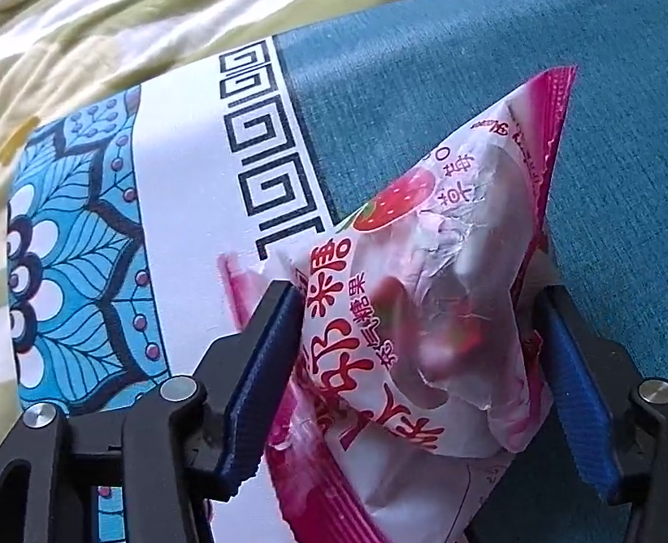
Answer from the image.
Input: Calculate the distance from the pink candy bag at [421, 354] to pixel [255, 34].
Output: Looks like 38.9 cm.
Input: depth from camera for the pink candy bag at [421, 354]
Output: The pink candy bag at [421, 354] sits about 9.2 cm away.
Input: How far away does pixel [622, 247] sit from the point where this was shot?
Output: It's 12.9 cm away.
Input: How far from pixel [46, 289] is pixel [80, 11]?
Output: Estimated: 47.6 cm.
